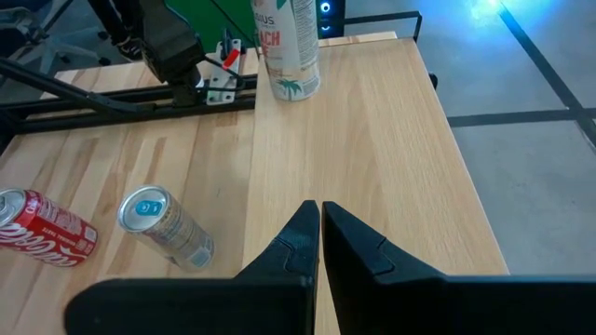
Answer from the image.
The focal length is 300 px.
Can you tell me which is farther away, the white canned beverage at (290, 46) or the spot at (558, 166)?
the spot at (558, 166)
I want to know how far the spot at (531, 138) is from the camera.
approximately 55.1 inches
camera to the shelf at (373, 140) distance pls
approximately 11.6 inches
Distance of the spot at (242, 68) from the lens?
approximately 24.2 inches
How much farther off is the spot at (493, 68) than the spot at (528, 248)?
approximately 23.3 inches
